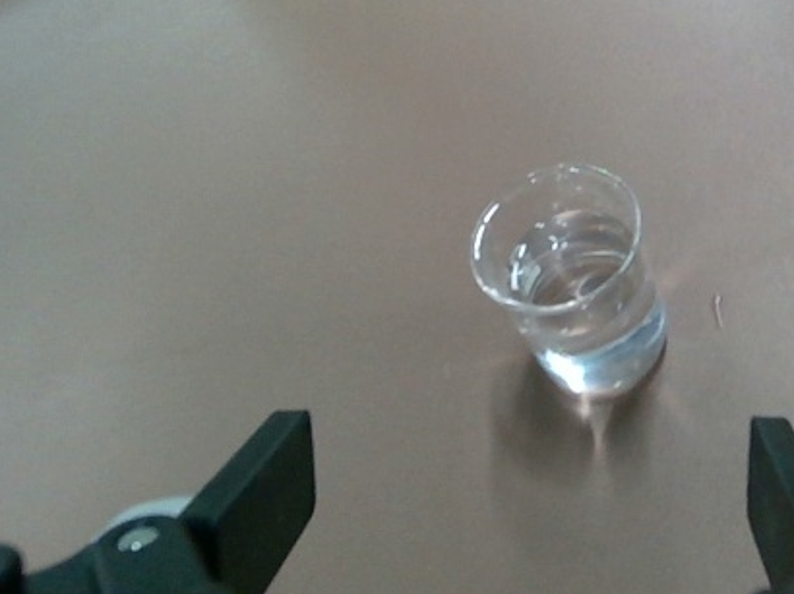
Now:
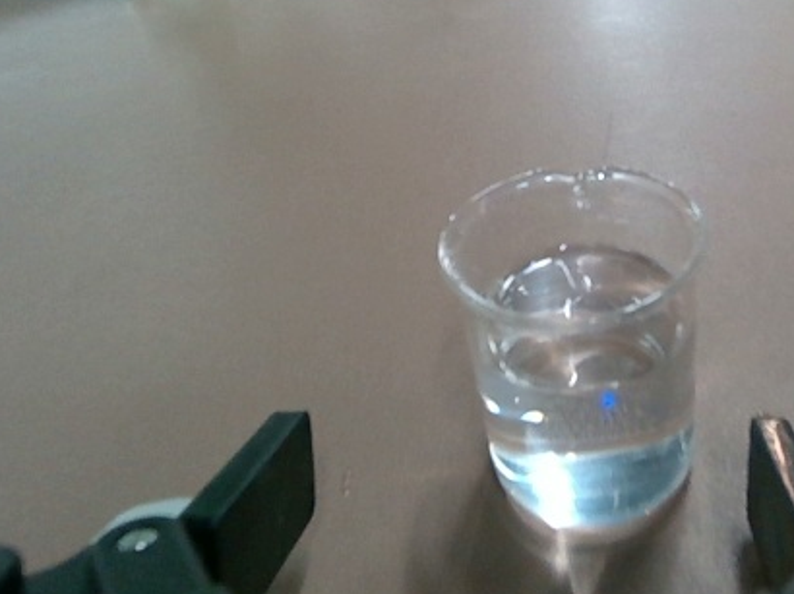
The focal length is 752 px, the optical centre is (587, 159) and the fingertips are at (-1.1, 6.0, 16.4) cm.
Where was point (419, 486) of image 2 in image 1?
[485, 373]
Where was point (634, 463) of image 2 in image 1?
[624, 347]
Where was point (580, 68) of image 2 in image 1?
out of view
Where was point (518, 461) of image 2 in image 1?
[547, 358]
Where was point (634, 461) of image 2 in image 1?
[623, 346]
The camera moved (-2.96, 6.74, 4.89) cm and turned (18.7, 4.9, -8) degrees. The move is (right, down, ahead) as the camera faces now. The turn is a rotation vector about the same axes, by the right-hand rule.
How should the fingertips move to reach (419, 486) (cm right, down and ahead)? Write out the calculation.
Match in image 1: (485, 373)
Lens distortion: small
Without the rotation = (485, 373) rotated by (-18.7, -4.9, 8) degrees = (342, 658)
Parallax in y = 658 - 486 = 172 px
Pixels from centre = 658 - 159 = 499 px
Depth = (focal length · move down - pixels from centre · move ahead) / parallax = (752 · 6.74 - 499 · 4.89) / 172 = (5068.48 - 2440.11) / 172 = 2628.37 / 172 = 15.3 cm
Right of the camera = (x - centre x) · depth / focal length = (419 - 587) · 15.3 / 752 = -3.4 cm
Down from the camera = (y - centre y) · depth / focal length = (486 - 159) · 15.3 / 752 = 6.7 cm
Offset = (right, down, depth) - fingertips = (-3.4, 6.7, 15.3) - (-1.1, 6.0, 16.4) = (-2.3, 0.7, -1.1) cm
Between the fingers? maybe
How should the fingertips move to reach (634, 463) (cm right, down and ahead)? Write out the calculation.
Match in image 1: (624, 347)
Lens distortion: small
Without the rotation = (624, 347) rotated by (-18.7, -4.9, 8) degrees = (510, 641)
Parallax in y = 641 - 463 = 178 px
Pixels from centre = 641 - 159 = 482 px
Depth = (focal length · move down - pixels from centre · move ahead) / parallax = (752 · 6.74 - 482 · 4.89) / 178 = (5068.48 - 2356.98) / 178 = 2711.5 / 178 = 15.2 cm
Right of the camera = (x - centre x) · depth / focal length = (634 - 587) · 15.2 / 752 = 0.9 cm
Down from the camera = (y - centre y) · depth / focal length = (463 - 159) · 15.2 / 752 = 6.1 cm
Offset = (right, down, depth) - fingertips = (0.9, 6.1, 15.2) - (-1.1, 6.0, 16.4) = (2.0, 0.1, -1.2) cm
Between the fingers? maybe
